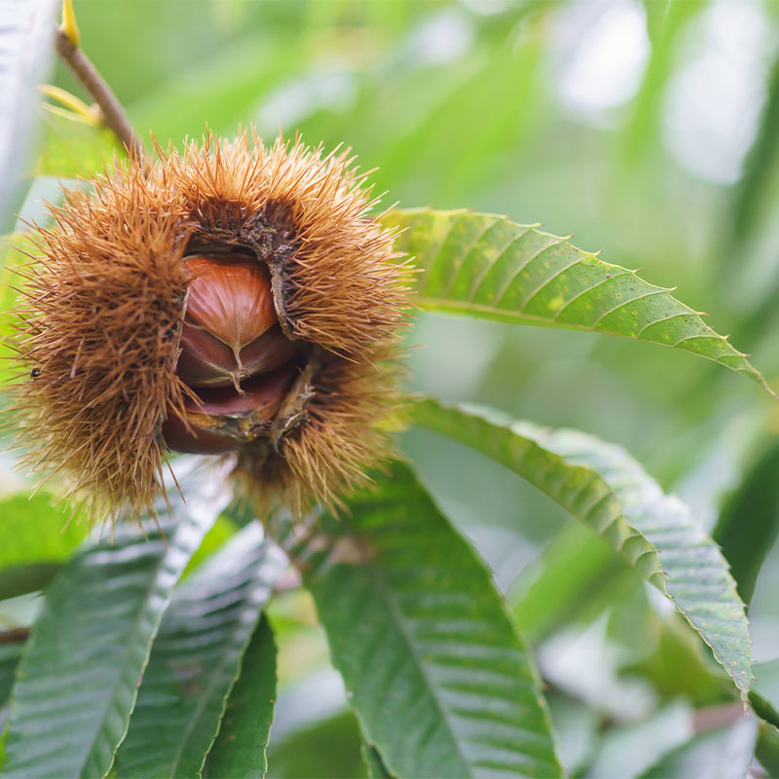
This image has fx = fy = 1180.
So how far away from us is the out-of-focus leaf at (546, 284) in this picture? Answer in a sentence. That's 25 cm.
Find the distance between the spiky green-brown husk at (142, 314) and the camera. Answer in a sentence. It's 23 cm away.
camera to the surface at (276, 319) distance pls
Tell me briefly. Looks like 25 cm.
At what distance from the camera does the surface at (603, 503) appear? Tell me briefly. 25 cm or so.
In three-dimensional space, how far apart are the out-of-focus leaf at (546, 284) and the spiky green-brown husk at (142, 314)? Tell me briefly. Best guess: 8 cm.
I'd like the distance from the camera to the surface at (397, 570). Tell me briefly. Estimated at 28 cm.
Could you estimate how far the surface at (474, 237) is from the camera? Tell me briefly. Maybe 26 cm.
